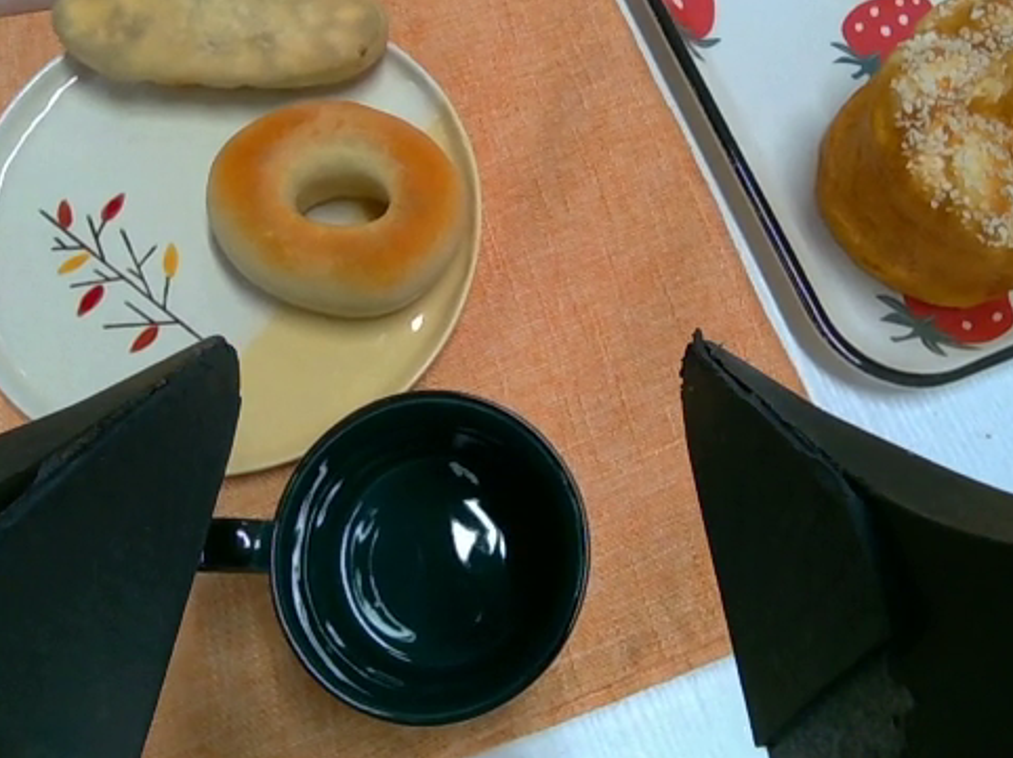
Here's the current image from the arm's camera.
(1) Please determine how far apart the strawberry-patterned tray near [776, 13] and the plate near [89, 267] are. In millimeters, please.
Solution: 332 mm
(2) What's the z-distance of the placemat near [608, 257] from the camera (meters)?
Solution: 0.339 m
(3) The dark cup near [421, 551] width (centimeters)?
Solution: 8.7 cm
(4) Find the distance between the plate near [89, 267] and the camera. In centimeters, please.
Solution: 32.6 cm
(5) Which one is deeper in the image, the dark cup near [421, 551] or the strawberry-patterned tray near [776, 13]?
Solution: The strawberry-patterned tray
